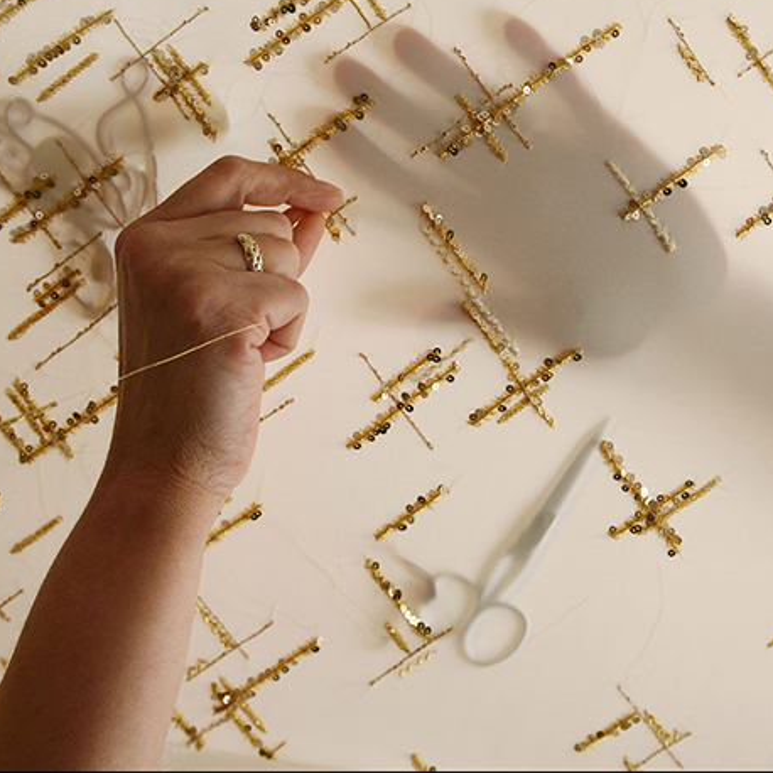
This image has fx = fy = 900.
Question: Work out how far the scissors at [518, 564] is from the camera's viewpoint. (in metres) Number only.
Answer: 0.34

Question: How far does the scissors at [518, 564] extend at its longest? (in metres) Number only.
Answer: 0.10

